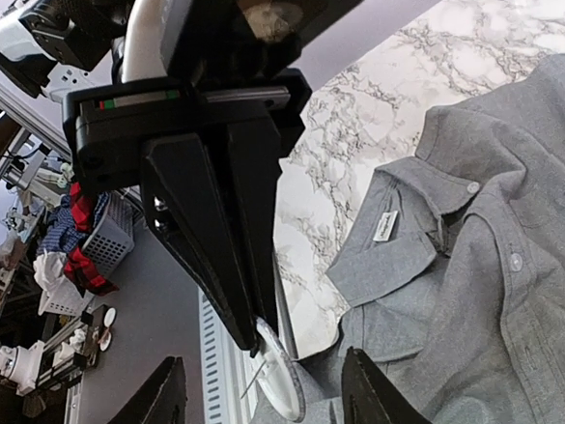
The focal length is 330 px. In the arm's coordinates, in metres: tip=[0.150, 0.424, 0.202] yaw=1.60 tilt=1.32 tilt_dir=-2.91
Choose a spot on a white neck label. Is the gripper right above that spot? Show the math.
White neck label: at (381, 227)
Going straight down, the gripper lands at: (278, 378)
Offset right in the image ≈ 0.013 m
Offset up in the image ≈ 0.178 m
Image right, in the arm's axes = (cos(yaw), sin(yaw)) = (cos(1.60), sin(1.60)) = (-0.029, 1.000)
Image up, in the arm's axes = (-sin(yaw), cos(yaw)) = (-1.000, -0.029)
Move = offset right * image right + offset up * image up = 0.013 * (-0.029, 1.000) + 0.178 * (-1.000, -0.029) = (-0.178, 0.008) m
Goal = tip + move = (0.150, 0.424) + (-0.178, 0.008) = (-0.028, 0.432) m
Distance to move = sqrt((-0.178)^2 + 0.008^2) = 0.178 m
Lined up (within 0.02 m)? 0.178 >= 0.02, so no
